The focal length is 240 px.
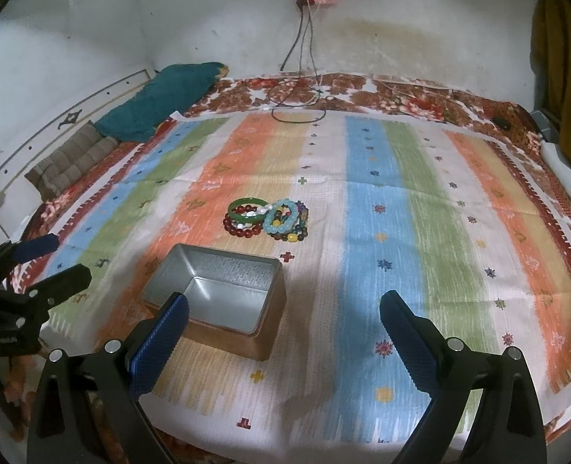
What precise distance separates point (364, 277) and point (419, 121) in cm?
67.6

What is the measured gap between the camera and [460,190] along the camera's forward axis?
0.41m

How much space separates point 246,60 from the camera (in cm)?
94.2

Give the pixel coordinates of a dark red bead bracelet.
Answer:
(242, 227)

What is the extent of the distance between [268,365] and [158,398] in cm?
13.4

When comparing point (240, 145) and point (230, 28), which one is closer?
point (240, 145)

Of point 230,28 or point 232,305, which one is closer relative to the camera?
point 232,305

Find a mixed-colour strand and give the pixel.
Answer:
(297,235)

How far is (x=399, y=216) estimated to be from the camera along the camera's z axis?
1.224 ft

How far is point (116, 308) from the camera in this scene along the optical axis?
10.82 inches

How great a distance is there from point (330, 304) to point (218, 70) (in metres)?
1.20

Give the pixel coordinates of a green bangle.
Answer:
(246, 207)

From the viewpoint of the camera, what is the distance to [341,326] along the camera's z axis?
253 mm

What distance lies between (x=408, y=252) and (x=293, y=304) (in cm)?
18.5

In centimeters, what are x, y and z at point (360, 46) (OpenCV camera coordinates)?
(32.1, -80.0, 78.0)

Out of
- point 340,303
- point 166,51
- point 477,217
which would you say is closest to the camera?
point 340,303

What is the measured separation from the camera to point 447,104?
2.310ft

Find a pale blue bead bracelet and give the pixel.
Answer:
(280, 218)

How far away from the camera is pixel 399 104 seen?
745mm

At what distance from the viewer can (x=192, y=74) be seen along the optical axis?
0.89 meters

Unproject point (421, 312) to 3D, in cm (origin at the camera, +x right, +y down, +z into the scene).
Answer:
(16.9, 10.0, 25.4)
